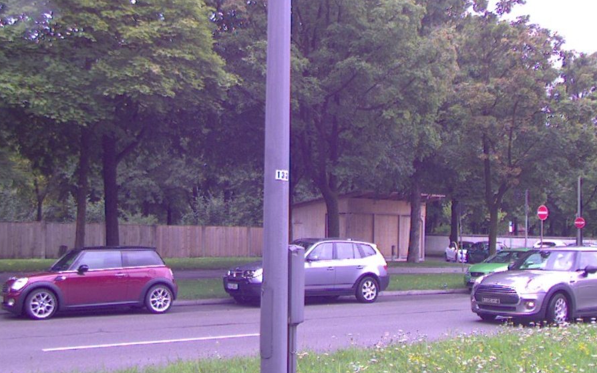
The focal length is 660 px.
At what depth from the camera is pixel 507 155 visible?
92.4 feet

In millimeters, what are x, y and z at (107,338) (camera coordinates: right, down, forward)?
(-2720, 2068, 9068)

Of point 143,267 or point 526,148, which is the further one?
point 526,148

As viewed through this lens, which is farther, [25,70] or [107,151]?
[107,151]

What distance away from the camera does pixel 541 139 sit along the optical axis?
78.0ft

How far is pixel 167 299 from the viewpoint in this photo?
45.7 ft

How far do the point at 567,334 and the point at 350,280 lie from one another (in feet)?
29.5

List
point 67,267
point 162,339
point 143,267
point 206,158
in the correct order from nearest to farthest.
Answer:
point 162,339 < point 67,267 < point 143,267 < point 206,158

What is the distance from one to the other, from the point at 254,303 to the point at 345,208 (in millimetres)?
32803

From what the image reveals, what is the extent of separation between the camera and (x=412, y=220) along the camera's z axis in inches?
1322

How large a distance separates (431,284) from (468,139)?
6452mm

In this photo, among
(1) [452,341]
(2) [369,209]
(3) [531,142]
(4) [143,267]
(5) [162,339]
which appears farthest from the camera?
(2) [369,209]

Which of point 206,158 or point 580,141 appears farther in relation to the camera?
point 206,158

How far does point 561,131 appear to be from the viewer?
24020 millimetres

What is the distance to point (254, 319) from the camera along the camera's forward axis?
13.1 feet

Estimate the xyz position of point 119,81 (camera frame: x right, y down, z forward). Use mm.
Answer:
(-3860, -2181, 14140)

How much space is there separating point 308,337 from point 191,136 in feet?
63.8

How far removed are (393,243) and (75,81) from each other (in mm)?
27148

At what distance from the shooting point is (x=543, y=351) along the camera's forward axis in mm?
6936

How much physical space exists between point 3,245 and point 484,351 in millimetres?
29967

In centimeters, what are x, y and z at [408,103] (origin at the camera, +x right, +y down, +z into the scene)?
(307, -224, 1903)

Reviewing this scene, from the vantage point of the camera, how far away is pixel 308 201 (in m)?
39.4

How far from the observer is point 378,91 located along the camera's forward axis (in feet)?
61.0
